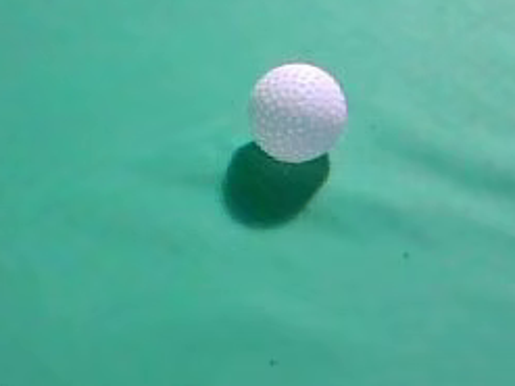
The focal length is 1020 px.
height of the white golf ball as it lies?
0.038 m
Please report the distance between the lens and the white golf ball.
0.402 m
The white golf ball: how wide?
0.038 m
